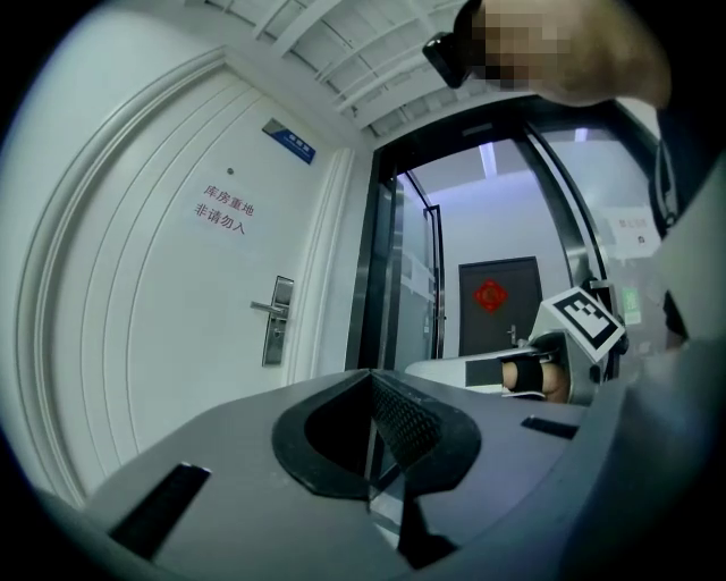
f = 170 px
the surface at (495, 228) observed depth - 350 centimeters
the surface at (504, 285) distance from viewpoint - 330 centimeters
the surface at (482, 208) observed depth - 369 centimeters
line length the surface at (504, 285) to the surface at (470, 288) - 81 centimeters
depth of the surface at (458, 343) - 348 centimeters
